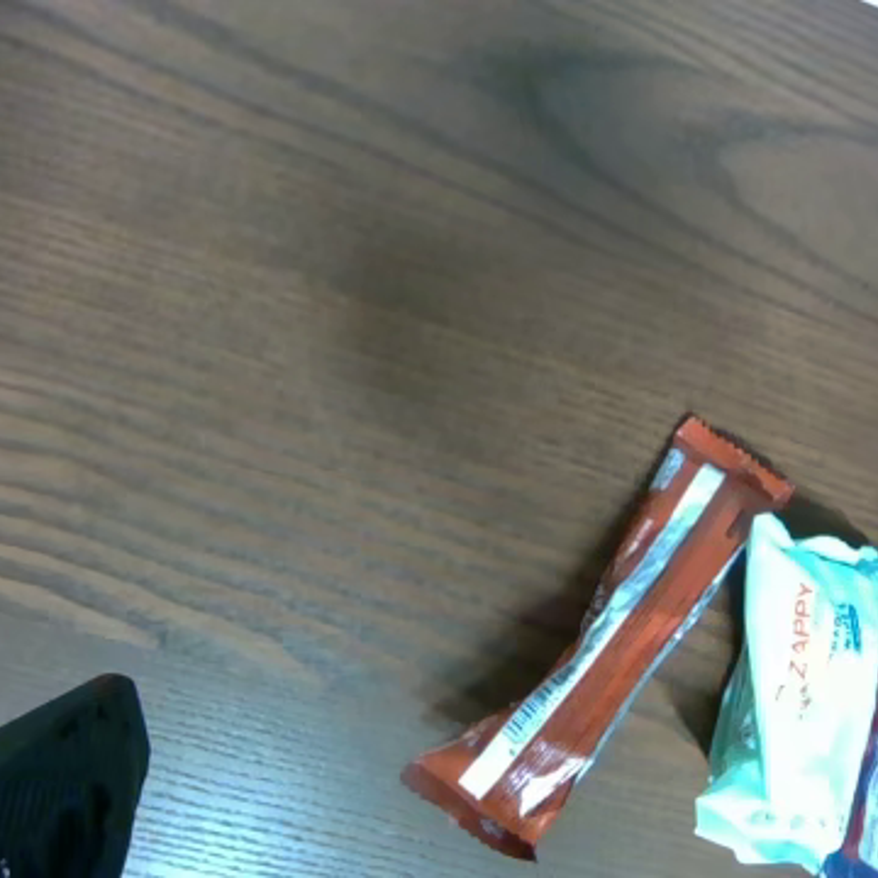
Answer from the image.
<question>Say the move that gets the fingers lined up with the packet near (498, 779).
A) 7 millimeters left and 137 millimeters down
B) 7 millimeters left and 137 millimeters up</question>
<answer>A) 7 millimeters left and 137 millimeters down</answer>
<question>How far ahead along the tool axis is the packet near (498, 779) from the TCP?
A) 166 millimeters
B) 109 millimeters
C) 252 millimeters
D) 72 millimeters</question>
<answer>B) 109 millimeters</answer>
